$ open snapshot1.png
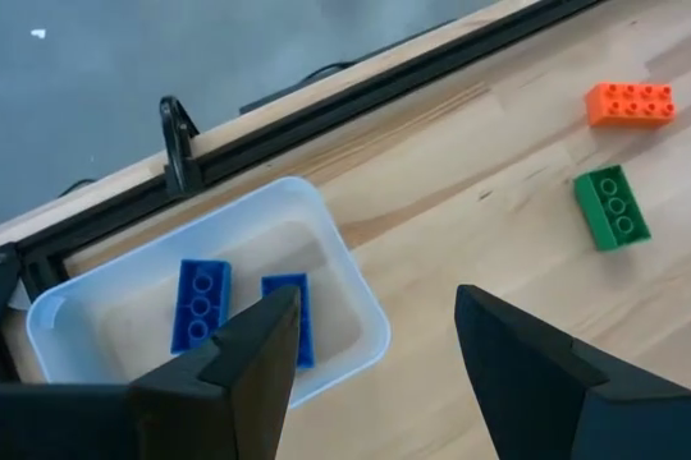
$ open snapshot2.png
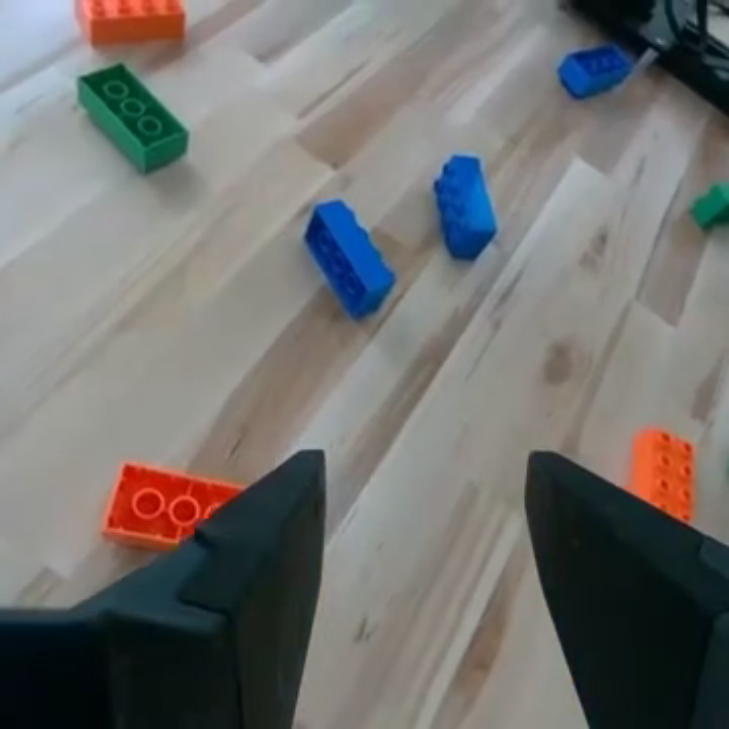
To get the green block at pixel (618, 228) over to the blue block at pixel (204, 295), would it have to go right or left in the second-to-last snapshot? left
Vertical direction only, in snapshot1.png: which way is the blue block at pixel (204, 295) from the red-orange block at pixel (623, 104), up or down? down
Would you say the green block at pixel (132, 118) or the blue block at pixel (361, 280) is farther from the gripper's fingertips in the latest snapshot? green block
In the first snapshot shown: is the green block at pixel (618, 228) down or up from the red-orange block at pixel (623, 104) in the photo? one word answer down
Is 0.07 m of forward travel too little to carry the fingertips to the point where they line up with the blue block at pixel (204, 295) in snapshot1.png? Yes
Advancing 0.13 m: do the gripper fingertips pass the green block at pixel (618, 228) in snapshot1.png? No
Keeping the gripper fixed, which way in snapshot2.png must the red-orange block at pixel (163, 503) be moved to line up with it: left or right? right
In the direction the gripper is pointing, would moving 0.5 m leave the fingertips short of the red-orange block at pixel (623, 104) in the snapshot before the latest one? No
